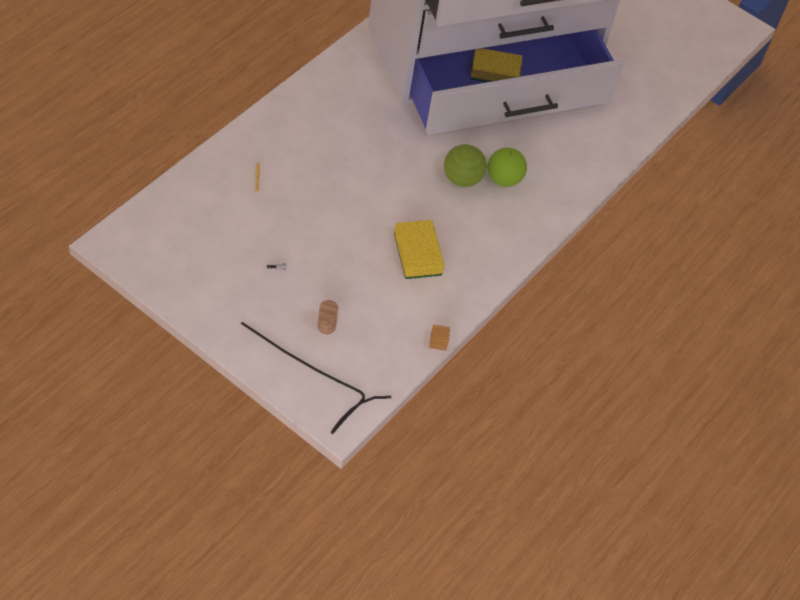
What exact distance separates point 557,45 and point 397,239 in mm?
646

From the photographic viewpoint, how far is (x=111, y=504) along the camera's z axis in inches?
130.03

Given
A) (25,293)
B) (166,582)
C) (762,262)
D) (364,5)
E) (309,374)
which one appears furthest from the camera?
(364,5)

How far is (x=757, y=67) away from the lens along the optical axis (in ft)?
14.389

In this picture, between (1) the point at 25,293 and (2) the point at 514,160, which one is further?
(1) the point at 25,293

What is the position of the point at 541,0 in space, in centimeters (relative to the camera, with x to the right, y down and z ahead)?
(26.0, -55.0, 260.1)

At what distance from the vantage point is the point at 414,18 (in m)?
2.680

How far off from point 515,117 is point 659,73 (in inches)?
14.42

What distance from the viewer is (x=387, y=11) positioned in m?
2.831

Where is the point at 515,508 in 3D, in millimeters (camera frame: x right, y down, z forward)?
(278, 502, 3412)

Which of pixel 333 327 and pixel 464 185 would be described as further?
pixel 464 185

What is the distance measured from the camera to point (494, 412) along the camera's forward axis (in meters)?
3.562

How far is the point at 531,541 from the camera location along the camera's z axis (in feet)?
11.041

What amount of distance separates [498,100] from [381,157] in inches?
10.11

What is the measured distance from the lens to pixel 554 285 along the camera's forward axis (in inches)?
150.22

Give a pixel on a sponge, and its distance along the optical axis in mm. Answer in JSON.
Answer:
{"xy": [495, 65], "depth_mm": 2890}

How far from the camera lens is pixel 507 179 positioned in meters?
2.722

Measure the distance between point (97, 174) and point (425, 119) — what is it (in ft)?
4.518
